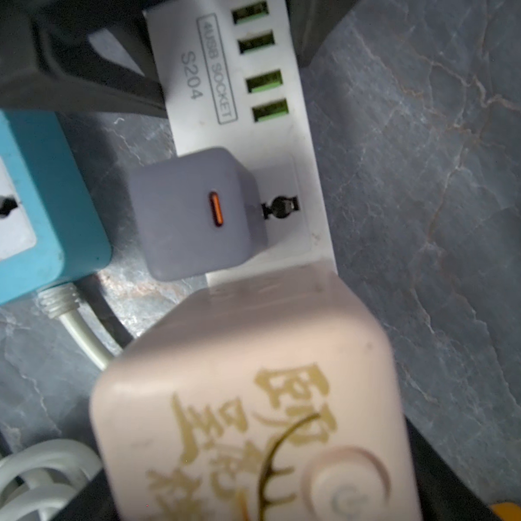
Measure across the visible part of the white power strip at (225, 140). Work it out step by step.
Actual size ≈ 4.7 cm
Endpoints: (176, 150), (308, 125)
Size in pixels = √((308 - 176)² + (150 - 125)²) = 134 px
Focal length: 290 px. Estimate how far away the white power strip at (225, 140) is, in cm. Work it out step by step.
Distance from the camera = focal length · actual size / size in pixels = 290 · 4.7 / 134 = 10.2 cm
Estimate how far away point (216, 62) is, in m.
0.101
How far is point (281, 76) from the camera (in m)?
0.100
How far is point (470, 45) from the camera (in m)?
0.128
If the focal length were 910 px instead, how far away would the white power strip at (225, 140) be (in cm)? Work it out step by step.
Distance from the camera = focal length · actual size / size in pixels = 910 · 4.7 / 134 = 31.9 cm
